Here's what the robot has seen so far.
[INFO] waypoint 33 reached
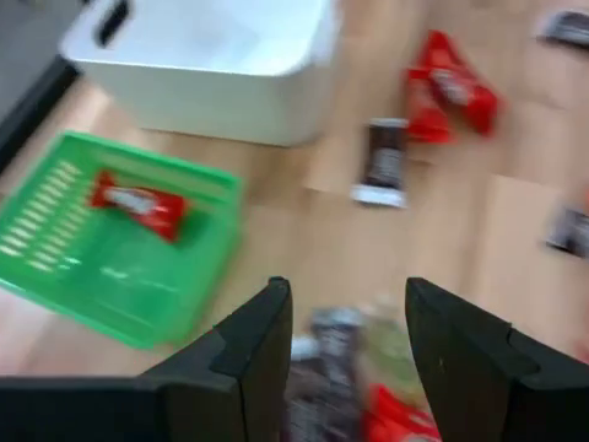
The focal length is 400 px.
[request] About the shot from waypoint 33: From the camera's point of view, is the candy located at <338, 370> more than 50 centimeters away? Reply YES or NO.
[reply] NO
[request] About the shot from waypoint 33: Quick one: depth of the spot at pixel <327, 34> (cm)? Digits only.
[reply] 28.7
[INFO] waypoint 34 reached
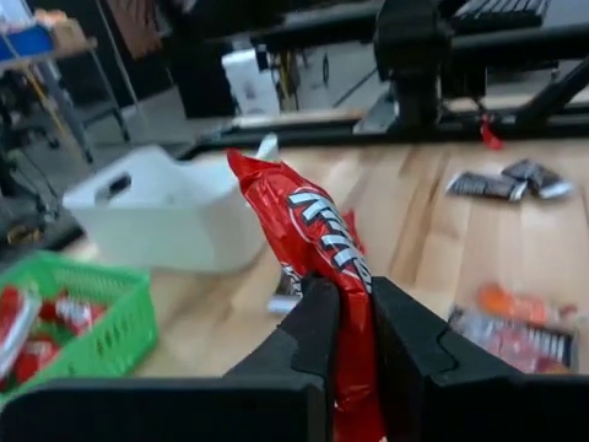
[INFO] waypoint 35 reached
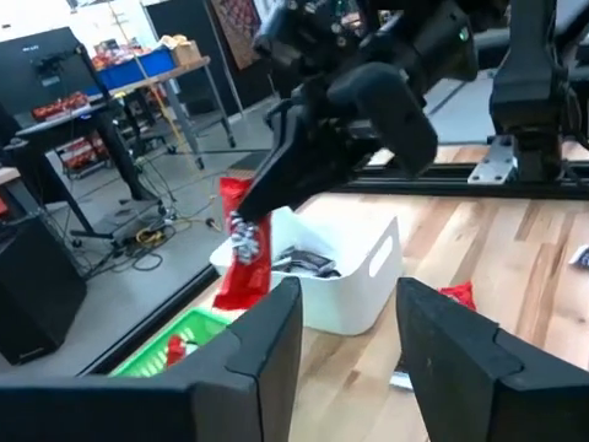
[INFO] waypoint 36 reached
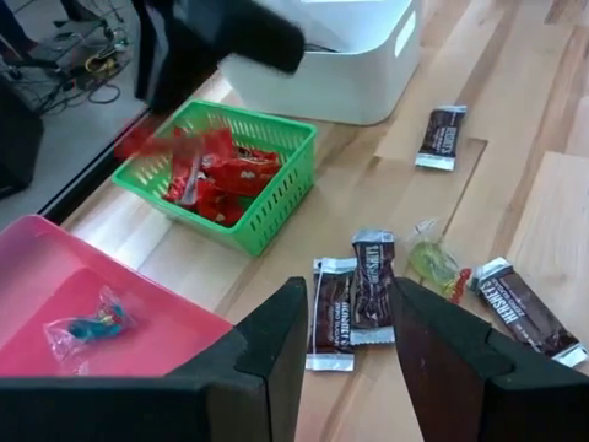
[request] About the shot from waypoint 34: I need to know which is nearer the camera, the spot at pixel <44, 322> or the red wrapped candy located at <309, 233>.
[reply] red wrapped candy located at <309, 233>
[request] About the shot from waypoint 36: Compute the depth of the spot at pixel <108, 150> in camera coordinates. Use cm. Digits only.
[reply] 45.1
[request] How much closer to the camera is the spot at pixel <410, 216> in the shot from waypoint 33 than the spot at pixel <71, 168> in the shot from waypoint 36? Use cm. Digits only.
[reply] 187.1
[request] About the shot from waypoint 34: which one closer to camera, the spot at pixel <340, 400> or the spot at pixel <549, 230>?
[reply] spot at pixel <340, 400>
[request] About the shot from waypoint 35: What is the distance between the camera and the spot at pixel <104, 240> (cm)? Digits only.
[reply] 331.6
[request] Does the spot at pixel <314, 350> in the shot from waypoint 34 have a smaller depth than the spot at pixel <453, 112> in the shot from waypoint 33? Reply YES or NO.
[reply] YES
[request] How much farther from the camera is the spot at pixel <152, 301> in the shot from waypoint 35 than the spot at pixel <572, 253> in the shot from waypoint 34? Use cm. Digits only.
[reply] 202.9
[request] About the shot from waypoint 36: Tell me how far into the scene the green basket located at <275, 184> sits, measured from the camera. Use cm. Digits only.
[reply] 29.3
